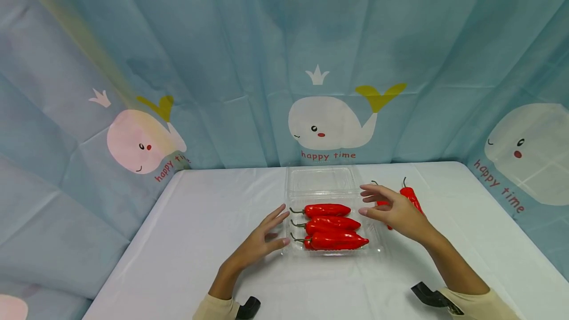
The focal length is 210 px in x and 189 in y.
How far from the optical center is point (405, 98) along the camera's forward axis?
1.723 ft

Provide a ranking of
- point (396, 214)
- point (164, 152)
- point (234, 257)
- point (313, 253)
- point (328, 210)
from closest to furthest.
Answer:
1. point (396, 214)
2. point (234, 257)
3. point (313, 253)
4. point (328, 210)
5. point (164, 152)

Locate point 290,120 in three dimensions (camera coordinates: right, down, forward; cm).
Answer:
(0.2, -13.1, 61.3)

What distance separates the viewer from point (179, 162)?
0.769m

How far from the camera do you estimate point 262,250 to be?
42.6cm

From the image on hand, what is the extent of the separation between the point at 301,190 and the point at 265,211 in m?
0.133

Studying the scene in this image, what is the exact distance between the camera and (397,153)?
701 millimetres

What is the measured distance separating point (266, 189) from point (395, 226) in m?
0.398

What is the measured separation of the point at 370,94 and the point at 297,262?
0.484m

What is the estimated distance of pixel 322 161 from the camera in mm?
718

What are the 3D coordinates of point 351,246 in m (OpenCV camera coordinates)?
(0.134, 0.210, 0.454)

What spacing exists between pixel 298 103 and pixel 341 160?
0.890 feet

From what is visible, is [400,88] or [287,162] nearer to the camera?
[400,88]

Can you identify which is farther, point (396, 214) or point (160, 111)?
point (160, 111)

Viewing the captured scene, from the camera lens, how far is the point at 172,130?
63.5cm

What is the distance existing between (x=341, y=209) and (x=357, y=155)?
0.758 feet

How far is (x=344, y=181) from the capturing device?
668 mm

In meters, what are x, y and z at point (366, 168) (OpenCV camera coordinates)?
(0.259, 0.030, 0.698)

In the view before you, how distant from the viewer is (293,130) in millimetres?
642

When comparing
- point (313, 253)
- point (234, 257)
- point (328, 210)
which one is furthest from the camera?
point (328, 210)

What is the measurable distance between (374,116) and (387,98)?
0.196 feet

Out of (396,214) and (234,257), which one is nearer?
(396,214)

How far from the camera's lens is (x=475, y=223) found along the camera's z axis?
530 mm
